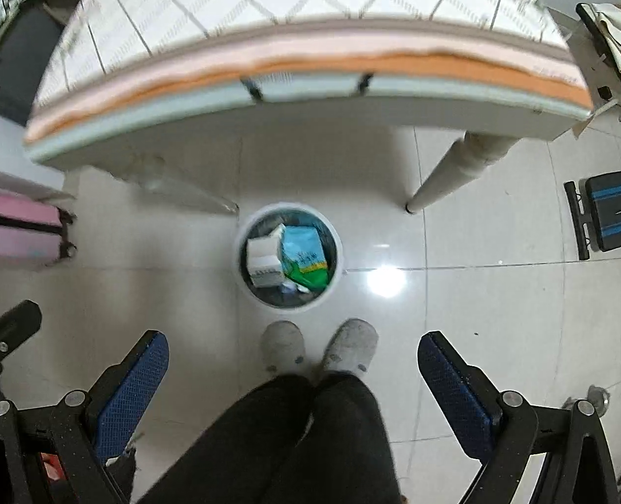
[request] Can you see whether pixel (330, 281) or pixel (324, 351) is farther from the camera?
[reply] Pixel (324, 351)
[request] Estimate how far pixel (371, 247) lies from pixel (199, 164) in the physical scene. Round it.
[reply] 64 centimetres
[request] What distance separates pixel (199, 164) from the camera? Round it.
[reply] 98 centimetres
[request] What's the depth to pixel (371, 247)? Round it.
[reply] 91 centimetres
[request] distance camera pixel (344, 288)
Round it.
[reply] 90 centimetres
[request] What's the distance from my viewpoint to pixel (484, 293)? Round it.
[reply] 86 centimetres
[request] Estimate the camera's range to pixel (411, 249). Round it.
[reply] 89 centimetres
